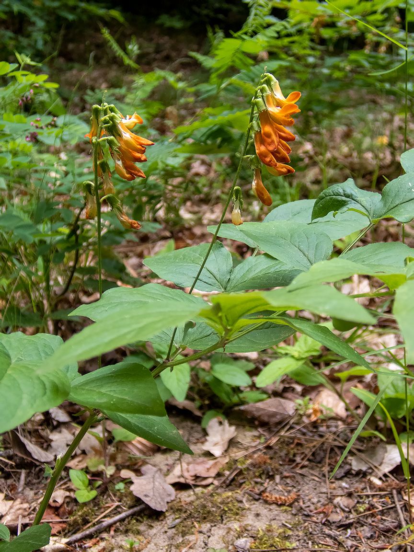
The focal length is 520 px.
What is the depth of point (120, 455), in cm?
55.7
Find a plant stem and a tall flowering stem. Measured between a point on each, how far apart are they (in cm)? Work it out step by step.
Plant stem: at (216, 229), depth ≈ 43.6 cm
Tall flowering stem: at (273, 163), depth ≈ 41.1 cm
Offset across the image ≈ 6.7 cm
Depth offset = 43.6 − 41.1 = 2.5 cm
Straight-line distance = √(offset across the image² + depth offset²) = √(6.7² + 2.5²) = 7.2 cm
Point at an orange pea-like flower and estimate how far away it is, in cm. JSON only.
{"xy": [260, 189], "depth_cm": 44.0}
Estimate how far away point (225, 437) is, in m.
0.577
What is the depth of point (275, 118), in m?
0.407
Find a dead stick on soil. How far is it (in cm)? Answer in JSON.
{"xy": [104, 524], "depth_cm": 47.0}
